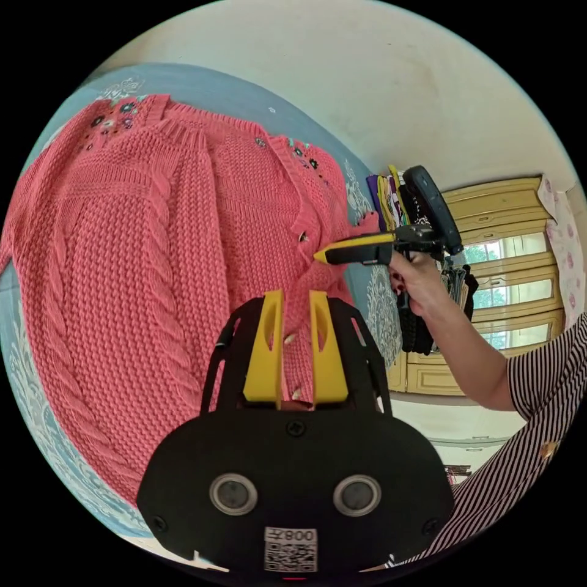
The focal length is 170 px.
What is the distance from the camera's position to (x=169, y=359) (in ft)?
0.462

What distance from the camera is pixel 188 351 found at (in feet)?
0.514

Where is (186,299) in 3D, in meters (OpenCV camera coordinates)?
(-0.112, 0.000, 0.155)

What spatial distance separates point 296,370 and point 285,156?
0.371 metres

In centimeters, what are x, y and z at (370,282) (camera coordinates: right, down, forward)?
(23.2, -5.3, 50.0)

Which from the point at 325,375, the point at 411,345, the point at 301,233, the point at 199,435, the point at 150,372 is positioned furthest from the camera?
the point at 411,345

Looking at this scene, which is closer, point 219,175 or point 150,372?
point 150,372

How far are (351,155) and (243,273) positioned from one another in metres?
0.745

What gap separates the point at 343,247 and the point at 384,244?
54 mm

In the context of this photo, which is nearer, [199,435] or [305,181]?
[199,435]

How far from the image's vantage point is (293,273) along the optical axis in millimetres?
247

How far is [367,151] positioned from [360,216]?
1.359 feet

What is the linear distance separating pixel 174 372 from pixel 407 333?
85.9 cm

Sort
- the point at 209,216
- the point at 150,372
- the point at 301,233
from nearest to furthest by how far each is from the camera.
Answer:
1. the point at 150,372
2. the point at 209,216
3. the point at 301,233

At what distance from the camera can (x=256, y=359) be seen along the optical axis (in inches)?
2.97

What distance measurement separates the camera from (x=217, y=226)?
0.578 ft

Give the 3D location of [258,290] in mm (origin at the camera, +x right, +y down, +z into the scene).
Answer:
(-46, -11, 212)

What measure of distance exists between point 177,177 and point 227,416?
236 mm

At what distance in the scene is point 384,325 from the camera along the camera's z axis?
56.4cm

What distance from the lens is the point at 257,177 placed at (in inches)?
8.78

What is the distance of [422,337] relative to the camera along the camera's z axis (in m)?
0.662

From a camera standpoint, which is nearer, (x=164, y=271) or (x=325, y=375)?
(x=325, y=375)

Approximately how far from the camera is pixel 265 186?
9.12 inches
